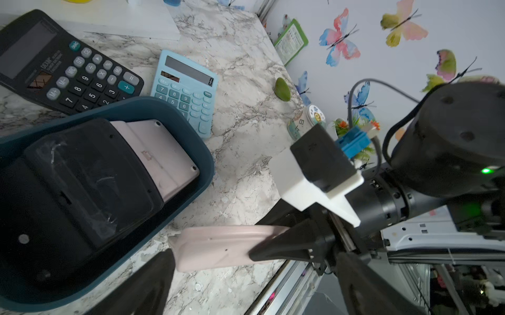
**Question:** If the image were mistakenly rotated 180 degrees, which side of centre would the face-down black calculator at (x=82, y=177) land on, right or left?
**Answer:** right

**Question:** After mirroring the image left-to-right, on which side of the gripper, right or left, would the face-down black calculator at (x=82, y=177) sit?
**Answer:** right

